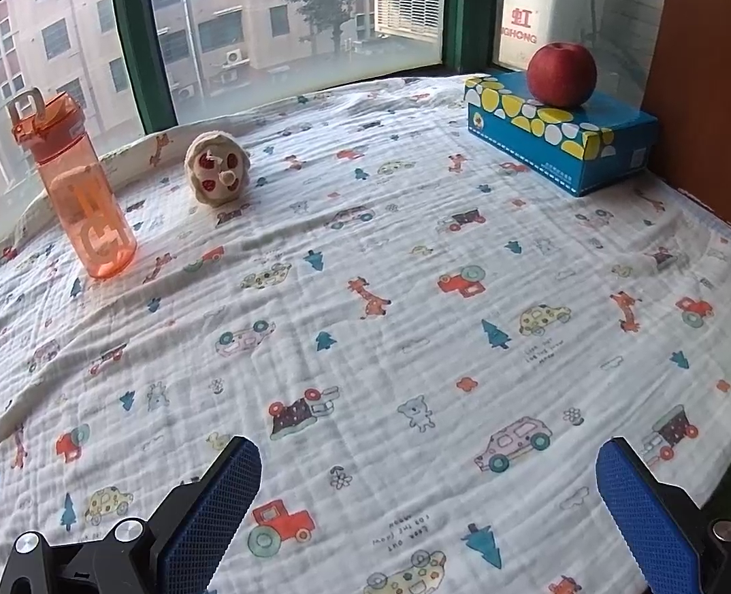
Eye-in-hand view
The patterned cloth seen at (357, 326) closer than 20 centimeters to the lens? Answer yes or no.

No

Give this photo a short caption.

Bottle, apple and box by a window

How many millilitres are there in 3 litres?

3000 millilitres

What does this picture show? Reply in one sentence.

A robot gripper faces a white cloth printed with vehicles, animals and trees, on which sit an orange bottle, a small round cream-and-red object and a blue box with a red apple on top, beside a window.

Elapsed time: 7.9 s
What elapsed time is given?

7.9 s

